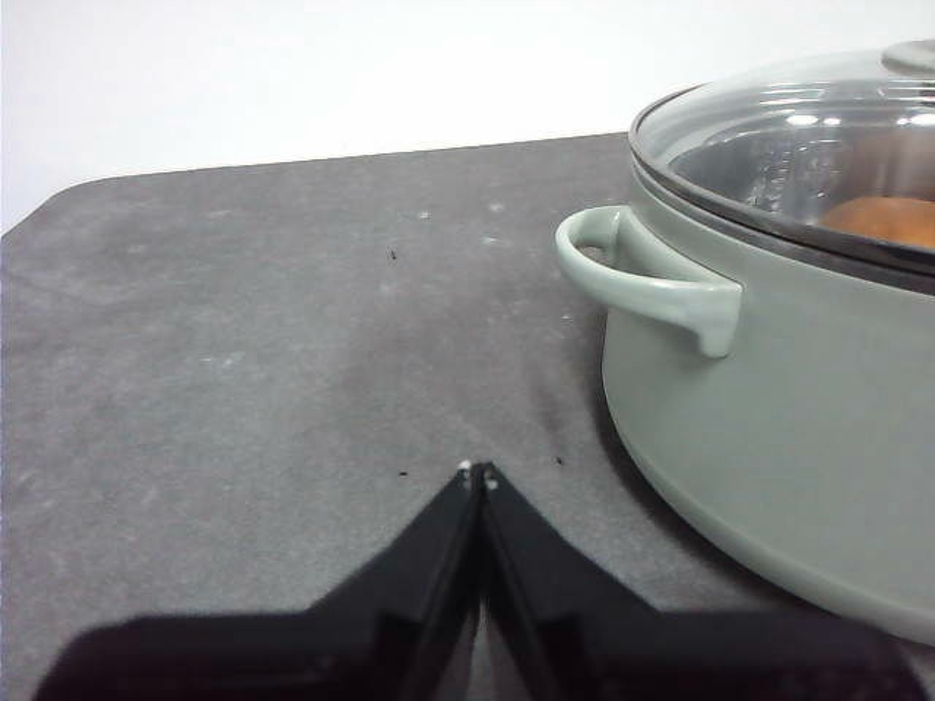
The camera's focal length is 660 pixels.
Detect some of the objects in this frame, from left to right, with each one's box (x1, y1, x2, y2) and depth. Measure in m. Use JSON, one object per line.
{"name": "light green pot", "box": [557, 166, 935, 644], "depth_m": 0.195}
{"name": "orange food item", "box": [820, 196, 935, 248], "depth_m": 0.280}

